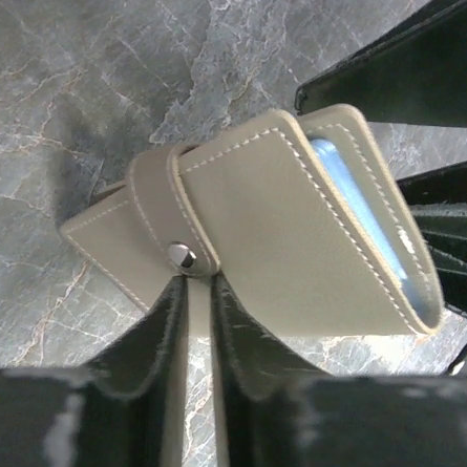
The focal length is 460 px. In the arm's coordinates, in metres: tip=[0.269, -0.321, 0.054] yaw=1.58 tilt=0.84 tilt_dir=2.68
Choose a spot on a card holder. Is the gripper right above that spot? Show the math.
Card holder: pixel (229, 205)
Spot straight below the gripper: (151, 258)
Gap right in the picture ≈ -0.003 m
Gap up in the picture ≈ 0.028 m
Picture right, in the arm's axes = (cos(yaw), sin(yaw)) = (cos(1.58), sin(1.58)) = (-0.009, 1.000)
Picture up, in the arm's axes = (-sin(yaw), cos(yaw)) = (-1.000, -0.009)
Move = gap right × picture right + gap up × picture up = -0.003 × (-0.009, 1.000) + 0.028 × (-1.000, -0.009) = (-0.028, -0.003) m
Target = tip + move = (0.269, -0.321) + (-0.028, -0.003) = (0.241, -0.324) m
Length of the move = √((-0.028)² + (-0.003)²) = 0.028 m
Lined up (within 0.02 m)? 0.028 ≥ 0.02, so no
